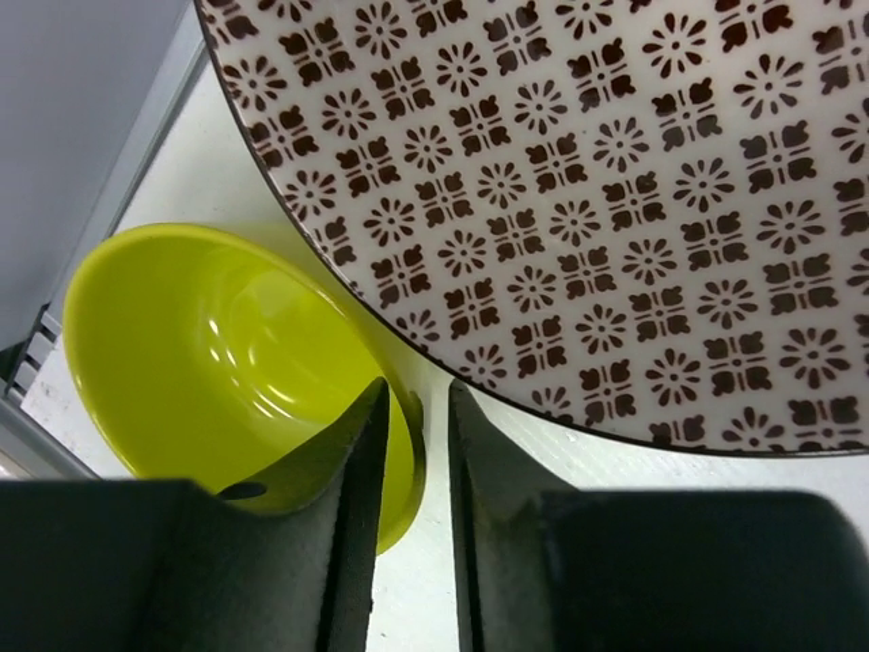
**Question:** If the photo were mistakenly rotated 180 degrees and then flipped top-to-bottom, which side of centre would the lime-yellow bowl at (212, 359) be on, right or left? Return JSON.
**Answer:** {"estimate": "right"}

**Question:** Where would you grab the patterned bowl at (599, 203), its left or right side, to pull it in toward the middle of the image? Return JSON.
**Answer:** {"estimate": "left"}

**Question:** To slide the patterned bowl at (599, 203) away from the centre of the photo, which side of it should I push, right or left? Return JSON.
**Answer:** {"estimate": "left"}

